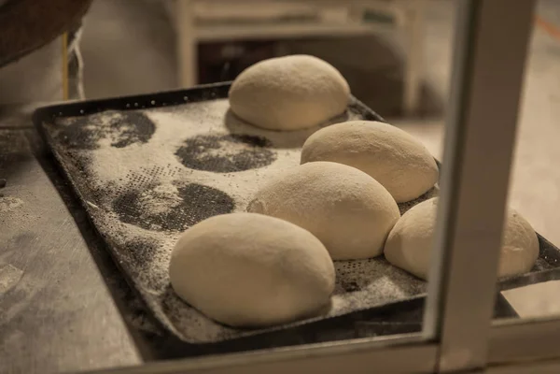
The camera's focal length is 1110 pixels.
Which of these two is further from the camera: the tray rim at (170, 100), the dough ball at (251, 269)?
It's the tray rim.
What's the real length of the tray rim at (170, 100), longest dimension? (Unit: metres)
0.70 metres or so.
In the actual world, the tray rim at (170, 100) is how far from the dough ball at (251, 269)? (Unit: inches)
Straight line: 20 inches.
